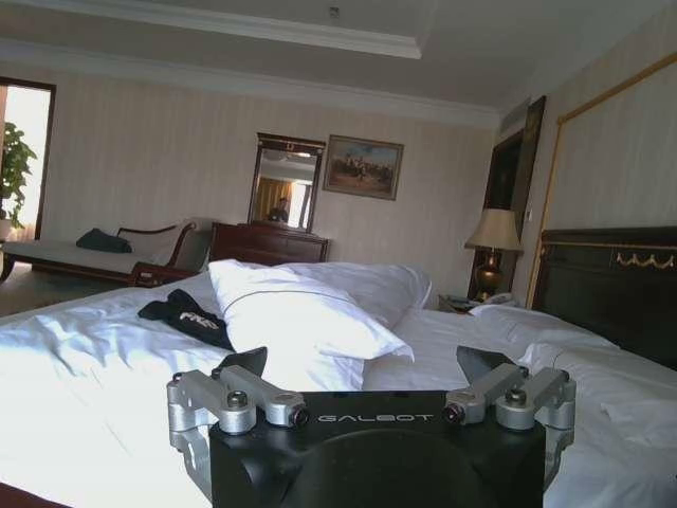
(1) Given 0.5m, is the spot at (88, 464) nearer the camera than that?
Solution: no
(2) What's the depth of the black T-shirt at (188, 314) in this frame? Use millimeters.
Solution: Maybe 1204mm.
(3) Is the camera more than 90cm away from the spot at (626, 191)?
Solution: yes
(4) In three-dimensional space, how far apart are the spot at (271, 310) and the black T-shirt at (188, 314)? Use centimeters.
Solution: Roughly 32.4cm in a straight line.
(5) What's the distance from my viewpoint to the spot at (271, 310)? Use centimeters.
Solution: Roughly 102.5cm from the viewpoint.
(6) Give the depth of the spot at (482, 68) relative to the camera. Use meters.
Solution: Maybe 3.375m.
